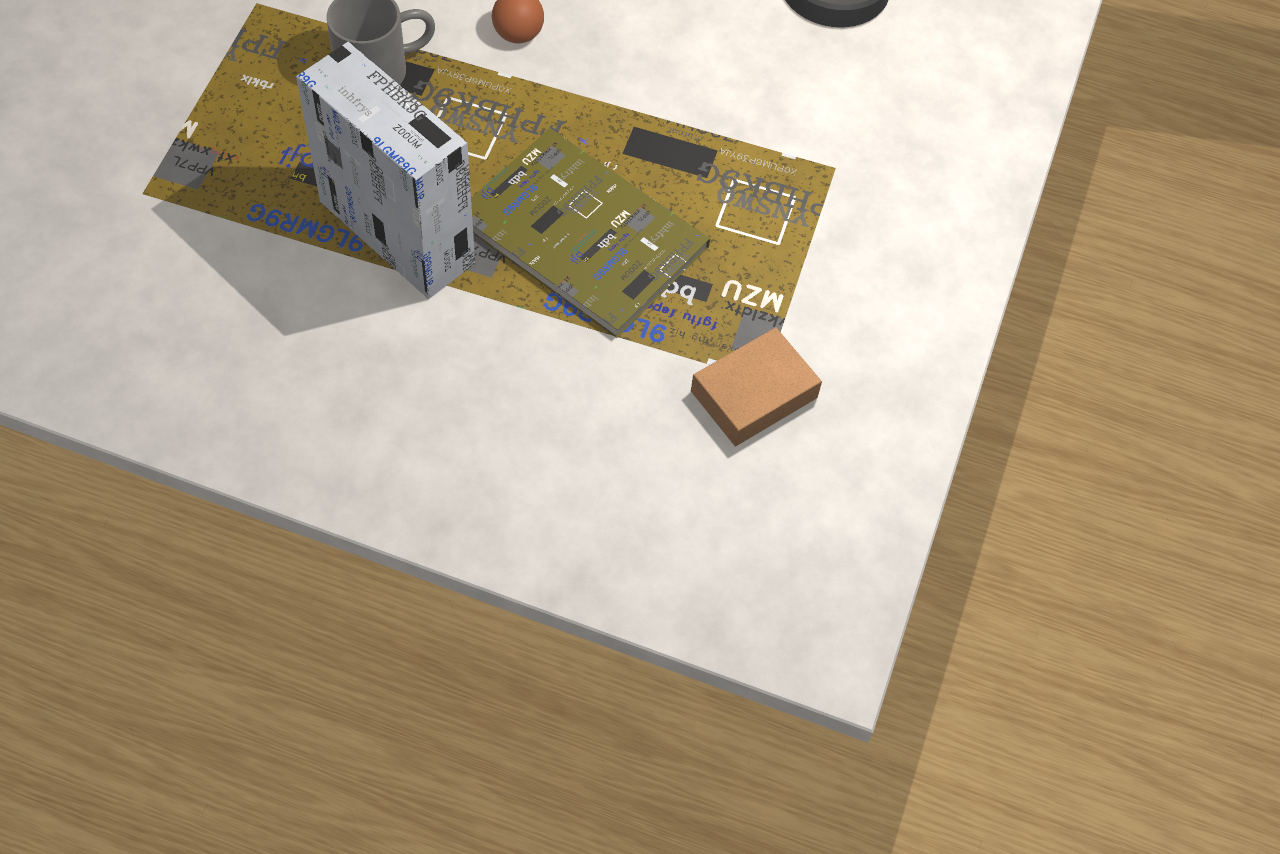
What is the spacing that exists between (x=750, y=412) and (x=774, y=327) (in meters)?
0.12

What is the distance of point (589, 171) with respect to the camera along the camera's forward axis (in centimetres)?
171.7

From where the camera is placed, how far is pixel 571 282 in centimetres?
164.8

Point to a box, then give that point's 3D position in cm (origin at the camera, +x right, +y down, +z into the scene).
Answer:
(755, 386), at (10.9, -3.8, 157.9)

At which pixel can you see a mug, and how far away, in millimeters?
[376,25], 1778 millimeters

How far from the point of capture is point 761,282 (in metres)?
1.68

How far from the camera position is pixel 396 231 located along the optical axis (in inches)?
62.79

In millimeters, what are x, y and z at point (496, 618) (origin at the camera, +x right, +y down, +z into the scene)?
(-200, 267, 2324)

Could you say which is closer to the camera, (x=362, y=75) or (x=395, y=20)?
(x=362, y=75)

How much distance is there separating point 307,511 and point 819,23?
2.605ft

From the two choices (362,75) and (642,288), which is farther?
(642,288)

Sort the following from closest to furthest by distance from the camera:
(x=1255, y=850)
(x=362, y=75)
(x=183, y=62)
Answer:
(x=362, y=75) < (x=183, y=62) < (x=1255, y=850)

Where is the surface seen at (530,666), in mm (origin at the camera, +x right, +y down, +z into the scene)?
(-151, 329, 2291)

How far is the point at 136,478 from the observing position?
94.60 inches

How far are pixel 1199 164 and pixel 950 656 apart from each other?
101.8 cm

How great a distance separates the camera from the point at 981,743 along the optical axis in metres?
2.27

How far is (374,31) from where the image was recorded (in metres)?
1.79

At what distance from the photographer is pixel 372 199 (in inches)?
62.52

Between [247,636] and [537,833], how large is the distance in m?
0.49
